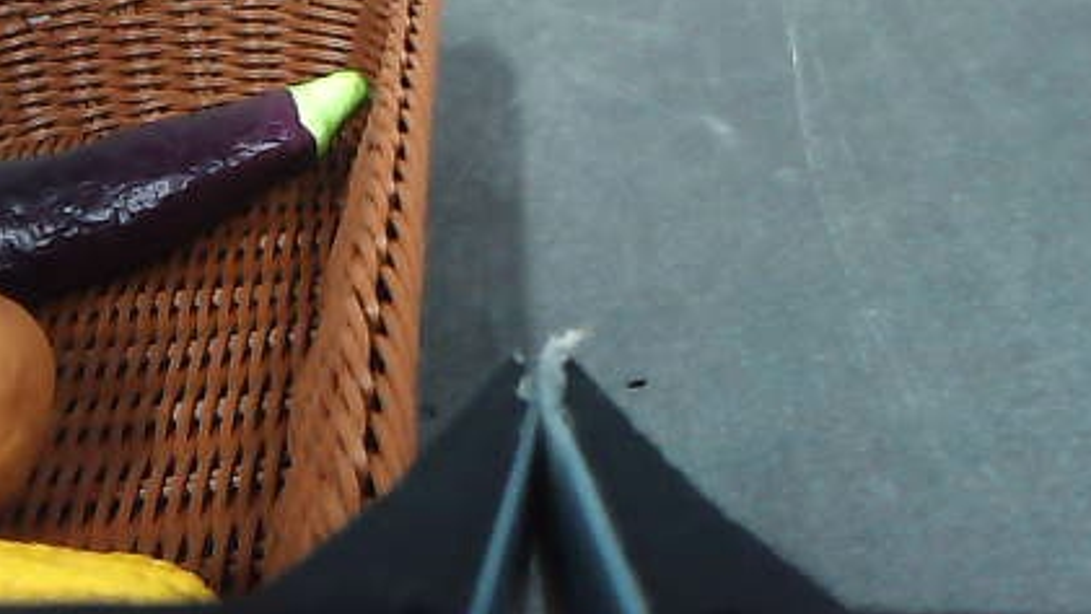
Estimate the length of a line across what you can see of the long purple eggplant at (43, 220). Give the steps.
Physical span ≈ 3.6 cm
Edge pixels: (29, 158), (61, 292)
Span in pixels = √((61 − 29)² + (292 − 158)²) = 138 px
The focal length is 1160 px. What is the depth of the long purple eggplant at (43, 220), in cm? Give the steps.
Distance = focal length × physical span / span in pixels = 1160 × 3.6 / 138 = 30.3 cm
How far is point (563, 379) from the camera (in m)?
0.119
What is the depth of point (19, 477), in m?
0.233
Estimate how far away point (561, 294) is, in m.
0.323
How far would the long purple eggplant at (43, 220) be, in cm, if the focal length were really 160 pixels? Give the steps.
Distance = focal length × physical span / span in pixels = 160 × 3.6 / 138 = 4.2 cm
